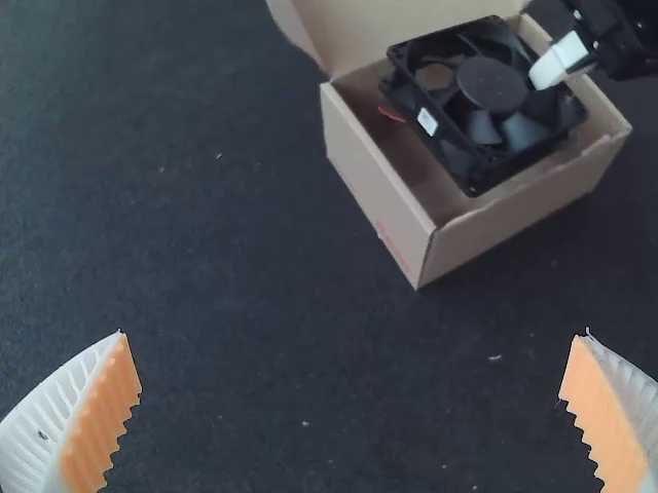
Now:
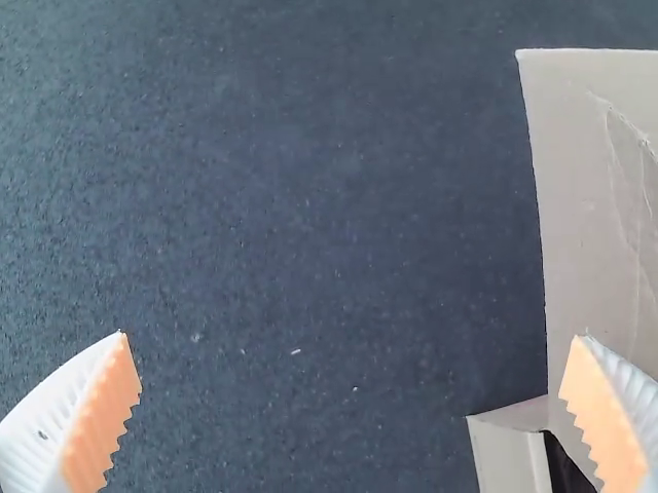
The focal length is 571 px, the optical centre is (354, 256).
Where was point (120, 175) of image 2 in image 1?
[103, 115]
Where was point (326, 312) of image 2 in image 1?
[231, 133]
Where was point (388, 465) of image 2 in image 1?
[289, 199]
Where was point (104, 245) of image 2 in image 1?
[99, 149]
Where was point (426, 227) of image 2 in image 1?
[277, 80]
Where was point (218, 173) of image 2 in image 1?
[157, 95]
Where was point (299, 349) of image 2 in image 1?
[220, 155]
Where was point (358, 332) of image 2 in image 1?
[251, 137]
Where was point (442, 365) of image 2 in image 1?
[306, 138]
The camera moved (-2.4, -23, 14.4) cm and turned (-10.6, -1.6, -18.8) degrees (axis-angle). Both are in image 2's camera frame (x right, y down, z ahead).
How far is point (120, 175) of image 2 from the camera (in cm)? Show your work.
In image 1: (103, 115)
Lens distortion: too large to triangulate
Estimated depth ≈ 28.0 cm
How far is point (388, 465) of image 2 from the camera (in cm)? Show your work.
In image 1: (289, 199)
Lens distortion: too large to triangulate
Estimated depth ≈ 25.8 cm
